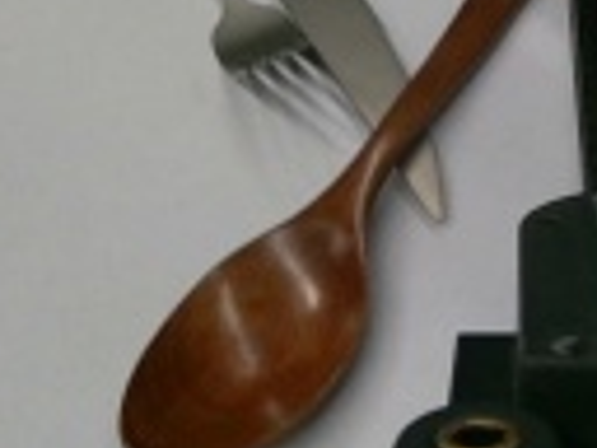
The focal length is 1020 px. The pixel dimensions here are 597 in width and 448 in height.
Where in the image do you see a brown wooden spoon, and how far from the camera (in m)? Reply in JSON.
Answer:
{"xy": [328, 259], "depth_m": 0.228}

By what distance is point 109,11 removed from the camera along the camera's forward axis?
325mm

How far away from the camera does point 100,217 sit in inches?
10.68

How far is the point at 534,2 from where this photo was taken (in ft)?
0.911

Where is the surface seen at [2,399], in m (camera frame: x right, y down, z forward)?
(-0.063, 0.039, 0.244)

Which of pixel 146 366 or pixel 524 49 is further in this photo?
pixel 524 49

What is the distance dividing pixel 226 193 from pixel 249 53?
1.86 inches

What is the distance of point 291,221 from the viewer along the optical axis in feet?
0.776

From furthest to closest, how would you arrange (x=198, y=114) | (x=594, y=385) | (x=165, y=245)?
(x=198, y=114)
(x=165, y=245)
(x=594, y=385)

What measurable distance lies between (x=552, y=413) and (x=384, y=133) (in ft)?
0.595

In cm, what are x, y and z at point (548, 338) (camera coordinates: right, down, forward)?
(1.9, 0.9, 7.4)

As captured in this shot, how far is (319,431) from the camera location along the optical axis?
0.215 meters

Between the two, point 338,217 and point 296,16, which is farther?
point 296,16

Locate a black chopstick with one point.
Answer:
(590, 39)

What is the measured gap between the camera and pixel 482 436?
7.0 cm

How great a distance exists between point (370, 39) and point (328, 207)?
0.214 feet

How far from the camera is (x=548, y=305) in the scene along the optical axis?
7.9cm

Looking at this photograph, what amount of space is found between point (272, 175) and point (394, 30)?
2.25 inches

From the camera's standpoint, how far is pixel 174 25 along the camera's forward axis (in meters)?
0.312
